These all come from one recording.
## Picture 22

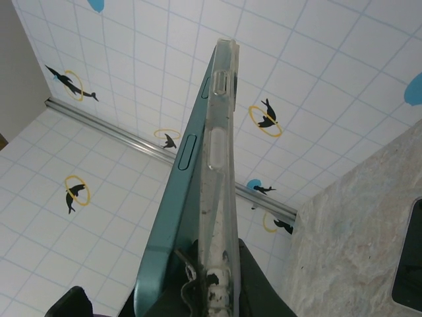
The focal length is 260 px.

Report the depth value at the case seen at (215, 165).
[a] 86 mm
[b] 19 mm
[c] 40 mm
[a]
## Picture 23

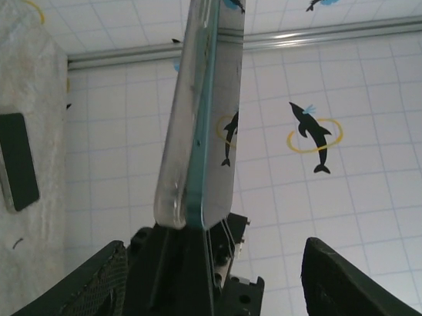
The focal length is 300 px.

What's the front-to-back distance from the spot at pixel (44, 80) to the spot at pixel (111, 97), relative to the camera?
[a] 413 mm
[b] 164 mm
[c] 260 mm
[b]
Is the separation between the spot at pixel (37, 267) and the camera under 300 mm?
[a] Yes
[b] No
[b]
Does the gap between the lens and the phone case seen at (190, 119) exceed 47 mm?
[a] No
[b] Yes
[b]
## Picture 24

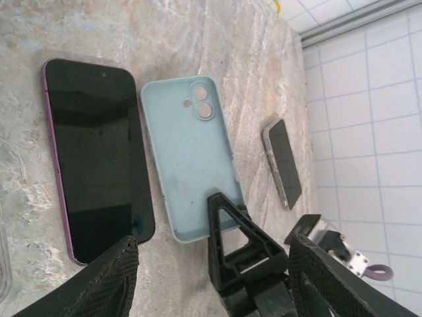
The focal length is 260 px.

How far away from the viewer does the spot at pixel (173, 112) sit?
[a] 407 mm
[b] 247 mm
[b]
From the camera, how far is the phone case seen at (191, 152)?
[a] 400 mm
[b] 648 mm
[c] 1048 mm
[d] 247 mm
[d]
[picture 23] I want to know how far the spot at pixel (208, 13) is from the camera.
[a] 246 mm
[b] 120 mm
[b]
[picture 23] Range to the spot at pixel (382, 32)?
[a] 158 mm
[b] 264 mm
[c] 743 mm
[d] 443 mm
[c]
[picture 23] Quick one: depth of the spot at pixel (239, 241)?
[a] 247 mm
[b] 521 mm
[a]
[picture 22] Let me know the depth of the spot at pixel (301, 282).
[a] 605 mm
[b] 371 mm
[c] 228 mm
[a]
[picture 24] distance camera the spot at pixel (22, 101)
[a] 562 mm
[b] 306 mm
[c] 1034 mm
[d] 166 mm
[d]
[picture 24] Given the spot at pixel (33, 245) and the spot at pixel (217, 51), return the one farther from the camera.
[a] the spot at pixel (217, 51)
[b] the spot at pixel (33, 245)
[a]
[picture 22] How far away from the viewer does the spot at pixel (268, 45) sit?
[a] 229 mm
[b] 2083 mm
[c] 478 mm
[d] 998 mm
[c]
